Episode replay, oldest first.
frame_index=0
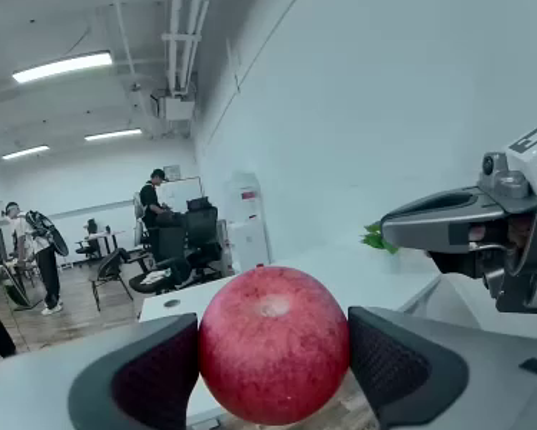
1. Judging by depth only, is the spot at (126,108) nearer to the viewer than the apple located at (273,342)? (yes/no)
No.
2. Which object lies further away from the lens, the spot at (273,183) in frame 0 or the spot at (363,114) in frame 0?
The spot at (273,183) in frame 0.
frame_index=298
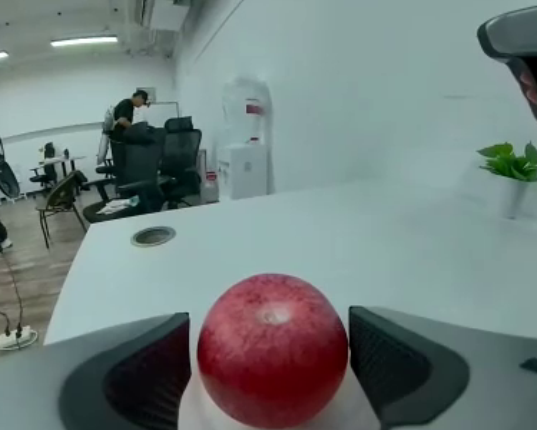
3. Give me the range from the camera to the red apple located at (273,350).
0.2 ft.
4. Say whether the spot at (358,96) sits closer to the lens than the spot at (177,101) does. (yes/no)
Yes.
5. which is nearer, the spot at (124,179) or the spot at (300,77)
The spot at (300,77).
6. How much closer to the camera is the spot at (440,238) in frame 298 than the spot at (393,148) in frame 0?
1.3 ft.
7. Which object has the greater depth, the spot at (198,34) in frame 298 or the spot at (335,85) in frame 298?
The spot at (198,34) in frame 298.
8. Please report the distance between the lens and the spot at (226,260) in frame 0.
9.0 ft.
